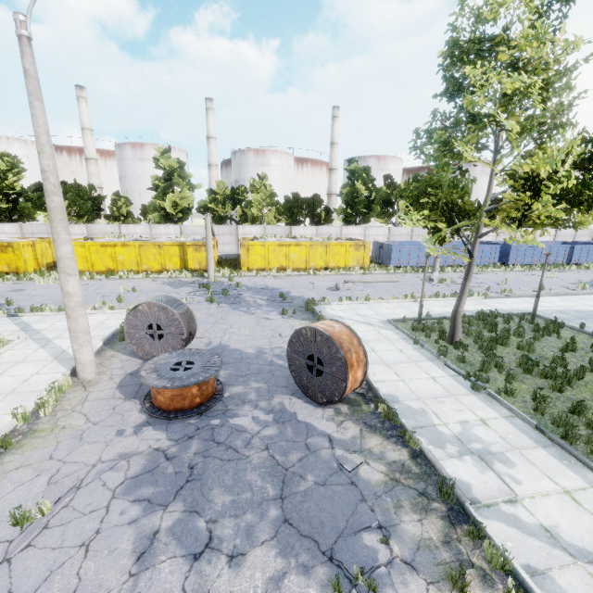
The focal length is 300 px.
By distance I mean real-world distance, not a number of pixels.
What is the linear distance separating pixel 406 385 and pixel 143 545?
7.06 meters

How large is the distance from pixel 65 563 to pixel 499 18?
51.5 feet

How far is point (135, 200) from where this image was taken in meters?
56.0

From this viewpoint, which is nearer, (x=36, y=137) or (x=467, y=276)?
(x=36, y=137)

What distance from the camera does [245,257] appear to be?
83.6ft

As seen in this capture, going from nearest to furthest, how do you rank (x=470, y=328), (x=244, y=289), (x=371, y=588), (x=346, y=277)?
1. (x=371, y=588)
2. (x=470, y=328)
3. (x=244, y=289)
4. (x=346, y=277)

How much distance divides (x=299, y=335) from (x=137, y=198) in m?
60.0

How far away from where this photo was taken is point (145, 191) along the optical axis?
55.6m

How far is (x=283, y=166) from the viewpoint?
59.7 m

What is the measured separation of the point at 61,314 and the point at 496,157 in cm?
1926

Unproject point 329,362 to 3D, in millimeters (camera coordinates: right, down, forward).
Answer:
(805, 1622, 7258)

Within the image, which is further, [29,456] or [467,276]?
[467,276]

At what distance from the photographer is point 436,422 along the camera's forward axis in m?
7.18

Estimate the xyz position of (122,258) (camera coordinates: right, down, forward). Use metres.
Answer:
(-13.99, -3.02, 23.88)

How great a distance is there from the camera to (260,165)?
190 ft

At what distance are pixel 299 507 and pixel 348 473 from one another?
3.90 feet

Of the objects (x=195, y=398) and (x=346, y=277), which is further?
(x=346, y=277)

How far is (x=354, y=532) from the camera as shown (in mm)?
4625

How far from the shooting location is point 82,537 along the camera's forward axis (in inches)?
177

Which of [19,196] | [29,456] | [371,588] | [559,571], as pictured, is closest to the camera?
[371,588]

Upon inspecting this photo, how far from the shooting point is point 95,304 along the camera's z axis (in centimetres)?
1569

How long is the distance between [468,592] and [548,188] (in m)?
10.7

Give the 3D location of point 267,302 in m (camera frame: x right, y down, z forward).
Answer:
(-1.66, 0.34, 16.89)
